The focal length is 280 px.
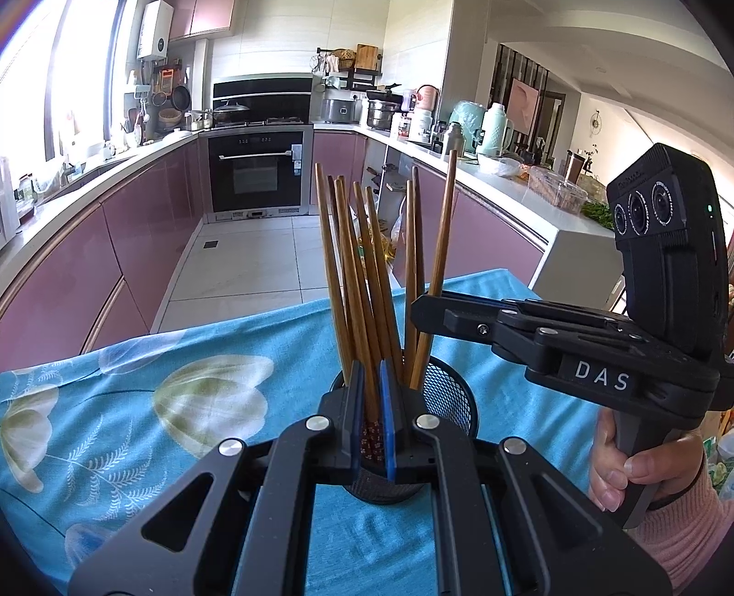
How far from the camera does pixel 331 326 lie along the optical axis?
1.028 feet

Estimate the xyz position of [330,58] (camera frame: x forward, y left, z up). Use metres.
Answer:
(1.739, 0.329, 1.997)

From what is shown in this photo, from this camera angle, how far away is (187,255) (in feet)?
5.125

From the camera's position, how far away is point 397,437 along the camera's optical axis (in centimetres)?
7.2

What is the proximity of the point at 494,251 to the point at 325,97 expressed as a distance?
214.0cm

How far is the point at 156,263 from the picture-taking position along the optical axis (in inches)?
40.43

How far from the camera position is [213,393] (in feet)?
0.743

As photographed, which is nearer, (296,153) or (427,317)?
(427,317)

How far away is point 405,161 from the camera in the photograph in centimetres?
131.9

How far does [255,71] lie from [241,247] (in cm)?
155.5

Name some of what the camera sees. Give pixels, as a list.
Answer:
- blue floral tablecloth [138,413]

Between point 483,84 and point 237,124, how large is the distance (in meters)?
2.520

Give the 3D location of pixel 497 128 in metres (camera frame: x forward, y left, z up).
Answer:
(1.081, -0.613, 0.802)

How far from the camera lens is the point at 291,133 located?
1.722 m

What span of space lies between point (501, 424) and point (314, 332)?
221mm

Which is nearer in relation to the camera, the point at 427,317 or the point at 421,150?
the point at 427,317

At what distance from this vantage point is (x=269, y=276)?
152.4cm

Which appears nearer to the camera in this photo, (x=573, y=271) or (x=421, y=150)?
(x=573, y=271)
